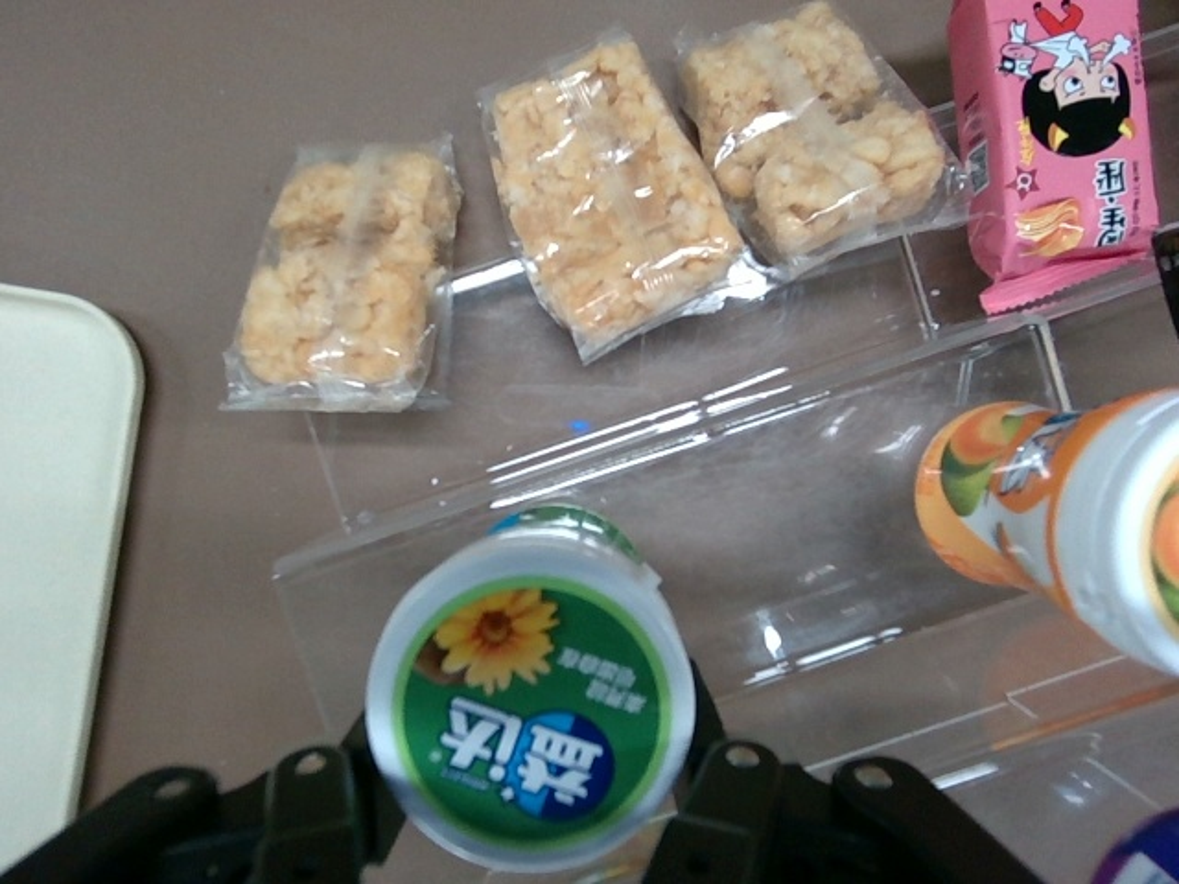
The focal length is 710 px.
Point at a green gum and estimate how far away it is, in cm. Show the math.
Position in the image: (531, 722)
Edges: (444, 559), (623, 839)
Span in pixels = √((623 − 444)² + (839 − 559)²) = 332 px
Actual span ≈ 5.6 cm
Distance = focal length × actual span / span in pixels = 710 × 5.6 / 332 = 12.0 cm
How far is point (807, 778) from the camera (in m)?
0.109
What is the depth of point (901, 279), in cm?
28.2
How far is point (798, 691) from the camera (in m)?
0.288
